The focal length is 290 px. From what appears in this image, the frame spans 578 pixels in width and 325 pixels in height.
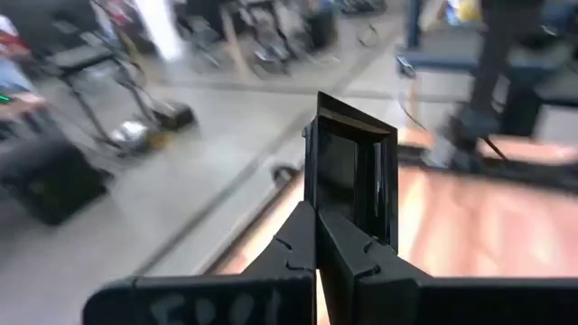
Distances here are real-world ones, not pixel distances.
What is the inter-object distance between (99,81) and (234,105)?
1.613 meters

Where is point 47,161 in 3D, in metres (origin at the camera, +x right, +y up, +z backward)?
(-1.800, 0.030, -2.132)

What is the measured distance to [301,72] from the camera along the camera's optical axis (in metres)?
4.255

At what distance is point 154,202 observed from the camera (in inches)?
92.08

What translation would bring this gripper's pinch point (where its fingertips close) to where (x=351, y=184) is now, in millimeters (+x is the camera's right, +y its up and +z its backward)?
(18, 10, -26)

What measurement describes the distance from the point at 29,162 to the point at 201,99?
87.26 inches

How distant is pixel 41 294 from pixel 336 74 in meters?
3.635

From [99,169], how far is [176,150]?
697mm

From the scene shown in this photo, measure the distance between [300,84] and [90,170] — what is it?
100.32 inches

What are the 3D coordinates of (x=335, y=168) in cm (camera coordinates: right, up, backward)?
(1.9, -0.1, -13.0)

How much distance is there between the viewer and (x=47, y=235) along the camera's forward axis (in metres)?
2.235

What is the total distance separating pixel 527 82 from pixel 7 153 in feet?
10.493

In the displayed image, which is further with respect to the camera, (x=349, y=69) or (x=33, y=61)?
(x=349, y=69)

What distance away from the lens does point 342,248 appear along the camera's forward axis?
0.235ft

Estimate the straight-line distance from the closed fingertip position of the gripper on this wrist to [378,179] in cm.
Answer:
4.5

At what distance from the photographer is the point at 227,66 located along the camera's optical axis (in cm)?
507.2

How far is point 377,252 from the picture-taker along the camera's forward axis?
0.069 metres

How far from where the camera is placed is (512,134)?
89.1cm

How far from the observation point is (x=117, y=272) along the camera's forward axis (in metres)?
1.805

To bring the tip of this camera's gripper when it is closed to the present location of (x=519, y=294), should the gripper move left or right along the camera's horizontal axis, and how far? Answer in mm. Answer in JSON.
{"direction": "right", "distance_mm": 19}

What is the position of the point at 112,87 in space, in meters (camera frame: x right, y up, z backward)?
(-2.253, 0.983, -3.648)

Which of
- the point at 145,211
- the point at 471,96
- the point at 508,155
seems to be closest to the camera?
the point at 471,96

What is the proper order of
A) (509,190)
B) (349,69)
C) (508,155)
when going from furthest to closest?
1. (349,69)
2. (508,155)
3. (509,190)

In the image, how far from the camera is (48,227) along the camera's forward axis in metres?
2.315

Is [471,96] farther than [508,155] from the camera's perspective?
No

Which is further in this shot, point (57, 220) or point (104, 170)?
point (104, 170)

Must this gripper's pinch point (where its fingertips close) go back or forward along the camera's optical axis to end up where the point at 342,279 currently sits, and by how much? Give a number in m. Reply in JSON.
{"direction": "back", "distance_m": 0.039}
